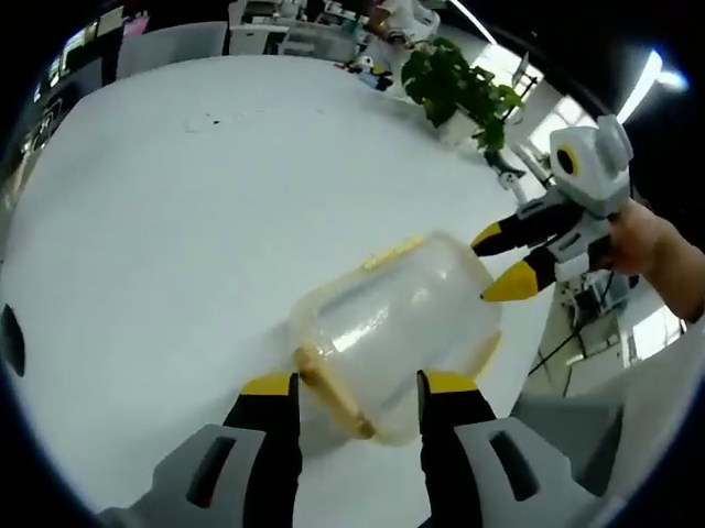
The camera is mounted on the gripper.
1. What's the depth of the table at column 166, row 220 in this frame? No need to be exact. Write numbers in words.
seventeen centimetres
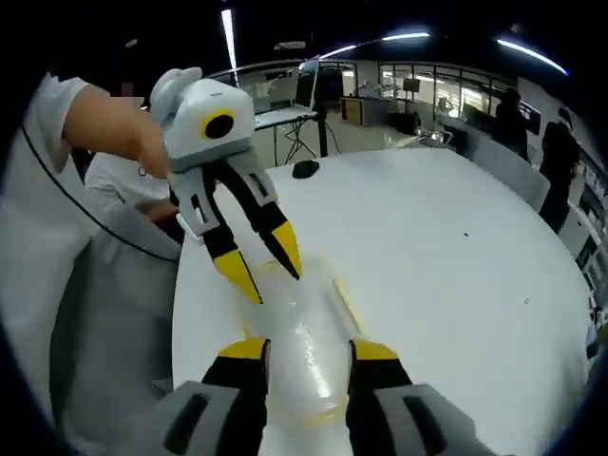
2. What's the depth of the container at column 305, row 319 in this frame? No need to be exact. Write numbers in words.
twenty-five centimetres
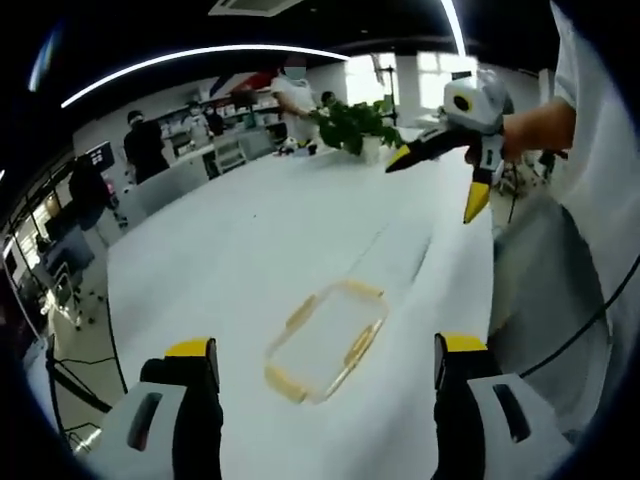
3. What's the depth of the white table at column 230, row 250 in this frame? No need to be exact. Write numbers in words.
forty-six centimetres
